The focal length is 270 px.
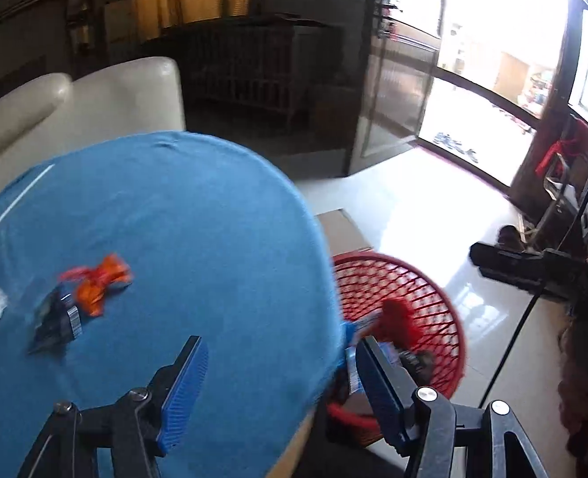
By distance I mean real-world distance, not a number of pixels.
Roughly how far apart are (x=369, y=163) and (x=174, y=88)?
4.102 ft

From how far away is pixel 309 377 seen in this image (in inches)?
8.25

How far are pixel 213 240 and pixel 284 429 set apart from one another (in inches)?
8.72

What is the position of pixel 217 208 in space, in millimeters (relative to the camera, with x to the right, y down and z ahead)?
(-102, -42, 357)

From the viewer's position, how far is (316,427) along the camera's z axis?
181 millimetres

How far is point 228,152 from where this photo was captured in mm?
473

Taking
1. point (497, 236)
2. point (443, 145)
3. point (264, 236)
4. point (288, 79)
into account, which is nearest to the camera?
point (264, 236)

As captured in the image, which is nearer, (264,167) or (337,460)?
(337,460)

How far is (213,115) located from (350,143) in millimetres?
1434

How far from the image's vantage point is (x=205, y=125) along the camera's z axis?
81.55 inches

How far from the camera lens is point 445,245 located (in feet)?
4.073

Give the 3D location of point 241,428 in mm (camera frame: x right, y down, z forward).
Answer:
(-40, 148, 174)

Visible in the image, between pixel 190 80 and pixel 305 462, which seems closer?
pixel 305 462

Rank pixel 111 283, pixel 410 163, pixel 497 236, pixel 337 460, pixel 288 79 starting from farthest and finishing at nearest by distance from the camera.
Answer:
pixel 410 163 > pixel 288 79 > pixel 497 236 > pixel 111 283 > pixel 337 460

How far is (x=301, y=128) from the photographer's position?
200.6 centimetres

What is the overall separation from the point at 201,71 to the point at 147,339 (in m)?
2.491

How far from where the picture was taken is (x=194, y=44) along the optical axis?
1.831m

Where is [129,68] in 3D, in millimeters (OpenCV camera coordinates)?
(-485, -545, 599)

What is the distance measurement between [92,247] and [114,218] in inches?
2.30

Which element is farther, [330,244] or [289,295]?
[330,244]

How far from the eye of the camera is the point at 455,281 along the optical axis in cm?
108.3

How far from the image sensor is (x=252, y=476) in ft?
0.477
